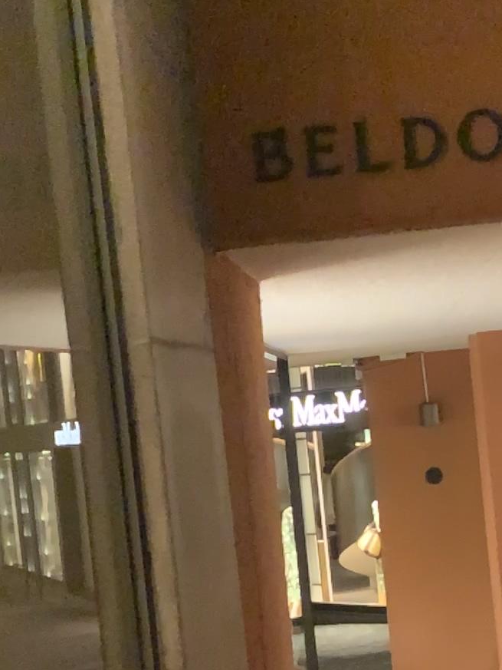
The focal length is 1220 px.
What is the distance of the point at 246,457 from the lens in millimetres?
2439

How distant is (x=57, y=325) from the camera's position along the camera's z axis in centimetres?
186

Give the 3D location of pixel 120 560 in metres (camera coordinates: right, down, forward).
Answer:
(-0.20, 0.34, 1.84)

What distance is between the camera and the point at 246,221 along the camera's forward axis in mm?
2378

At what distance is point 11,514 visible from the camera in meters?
1.85

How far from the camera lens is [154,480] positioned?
73.6 inches

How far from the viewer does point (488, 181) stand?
7.65 ft

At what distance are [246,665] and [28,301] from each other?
33.8 inches

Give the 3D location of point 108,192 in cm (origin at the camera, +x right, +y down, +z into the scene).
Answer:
(-21, -21, 187)

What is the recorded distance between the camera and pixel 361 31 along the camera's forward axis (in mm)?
2361

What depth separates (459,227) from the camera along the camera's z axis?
2.39 m

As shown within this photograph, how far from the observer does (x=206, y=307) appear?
2.42 metres

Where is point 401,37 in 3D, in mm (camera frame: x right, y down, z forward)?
(287, -562, 2355)
